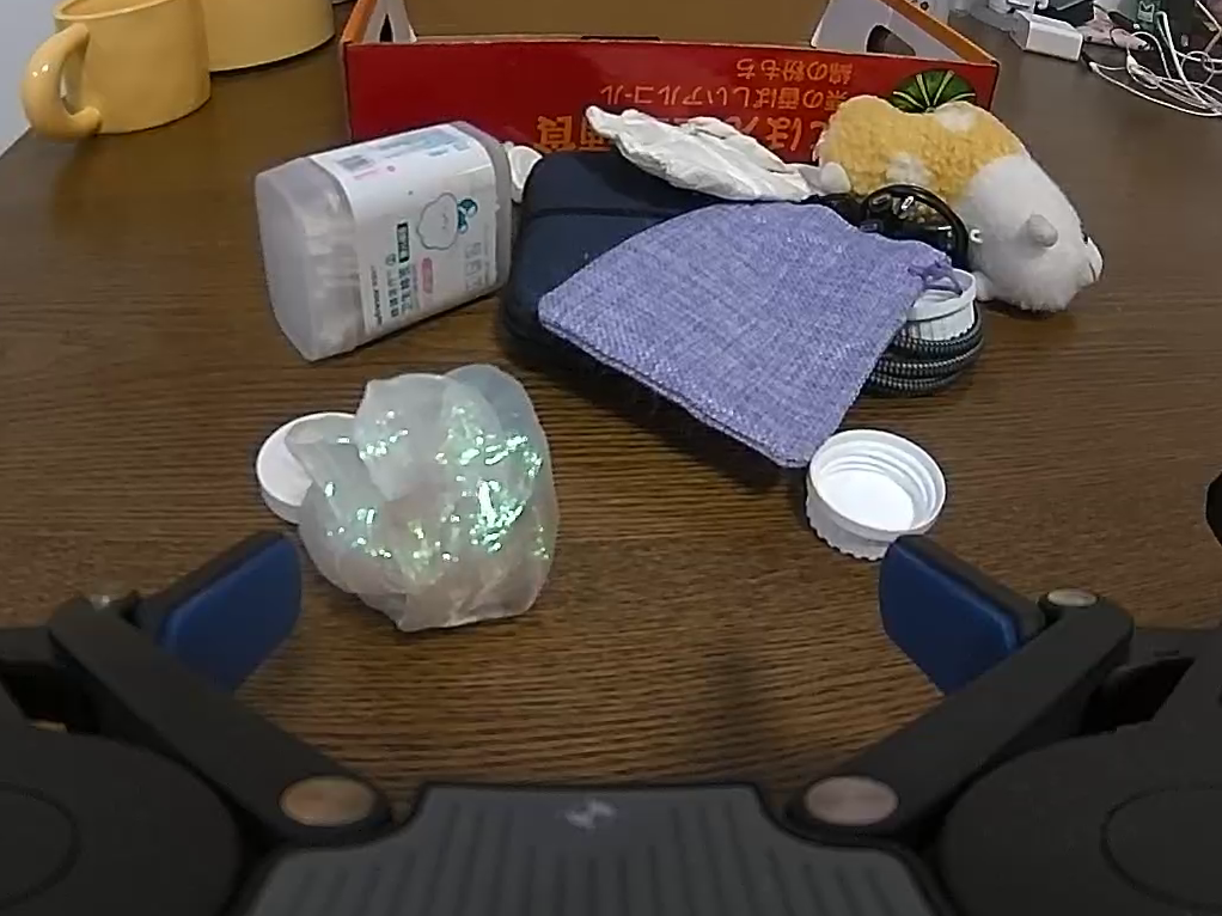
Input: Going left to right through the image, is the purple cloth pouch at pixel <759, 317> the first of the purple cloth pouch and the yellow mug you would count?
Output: no
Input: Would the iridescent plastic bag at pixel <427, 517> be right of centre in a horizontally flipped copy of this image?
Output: yes
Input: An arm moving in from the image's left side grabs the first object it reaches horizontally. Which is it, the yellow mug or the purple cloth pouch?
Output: the yellow mug
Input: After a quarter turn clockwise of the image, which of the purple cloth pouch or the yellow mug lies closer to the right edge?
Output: the yellow mug
